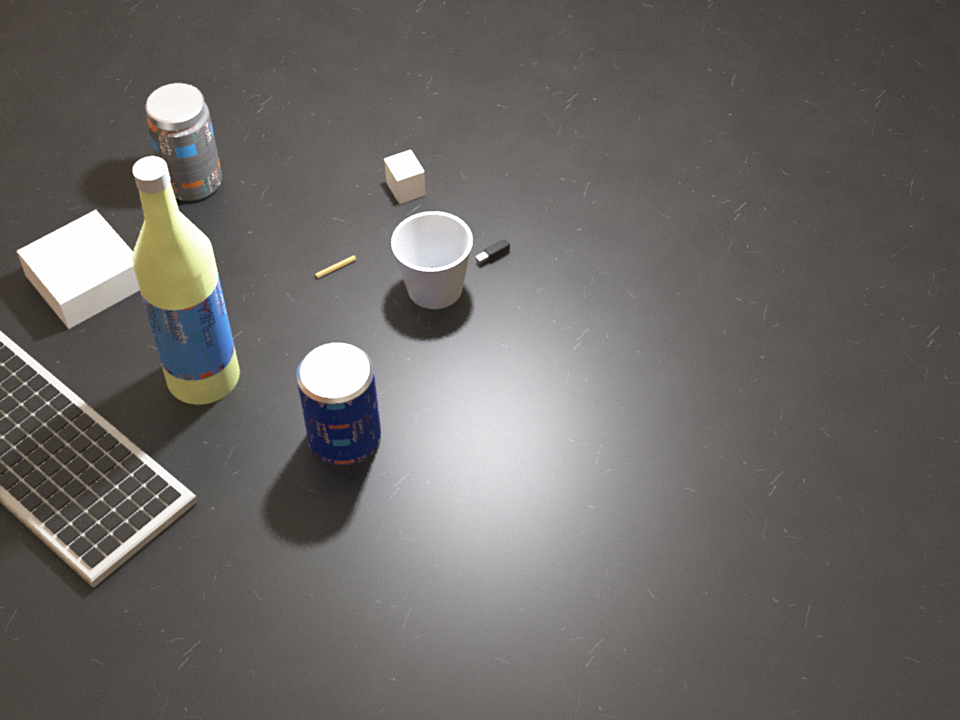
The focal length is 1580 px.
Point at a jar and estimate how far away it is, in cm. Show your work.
Pixel: (184, 140)
Edges: (169, 84), (198, 198)
Span in pixels = √((198 - 169)² + (198 - 84)²) = 118 px
Physical span ≈ 13.4 cm
Depth = focal length × physical span / span in pixels = 1580 × 13.4 / 118 = 179.4 cm
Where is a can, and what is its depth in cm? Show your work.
Pixel: (339, 403)
Edges: (330, 343), (348, 464)
Span in pixels = √((348 - 330)² + (464 - 343)²) = 122 px
Physical span ≈ 12.5 cm
Depth = focal length × physical span / span in pixels = 1580 × 12.5 / 122 = 161.9 cm
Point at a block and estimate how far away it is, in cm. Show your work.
Pixel: (405, 177)
Edges: (398, 155), (412, 199)
Span in pixels = √((412 - 398)² + (199 - 155)²) = 46 px
Physical span ≈ 5.2 cm
Depth = focal length × physical span / span in pixels = 1580 × 5.2 / 46 = 178.6 cm
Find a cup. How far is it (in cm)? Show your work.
Pixel: (432, 251)
Edges: (432, 212), (432, 308)
Span in pixels = 308 - 212 = 96 px
Physical span ≈ 10.3 cm
Depth = focal length × physical span / span in pixels = 1580 × 10.3 / 96 = 169.5 cm
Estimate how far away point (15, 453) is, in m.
1.57
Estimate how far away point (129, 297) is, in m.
1.72
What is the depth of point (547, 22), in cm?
199.4
